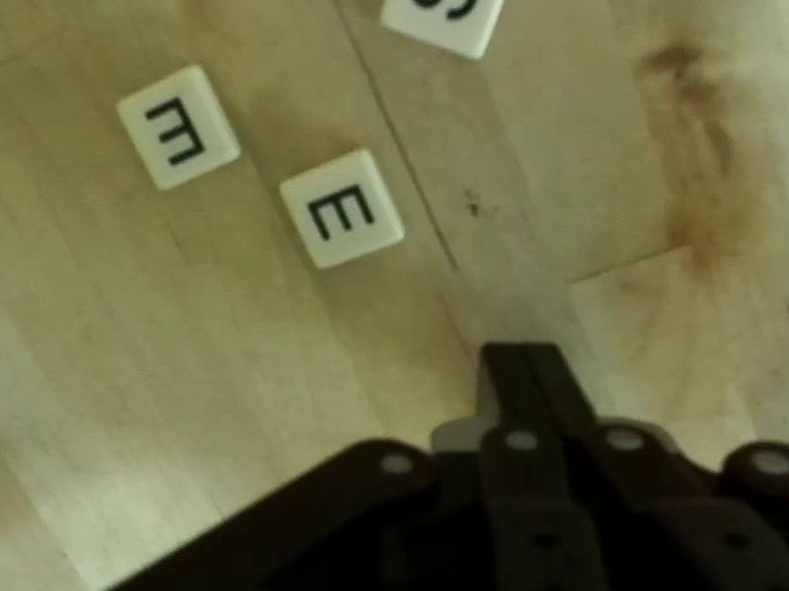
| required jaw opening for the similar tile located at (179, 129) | 0.02 metres |
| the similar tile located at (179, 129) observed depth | 0.17 metres |
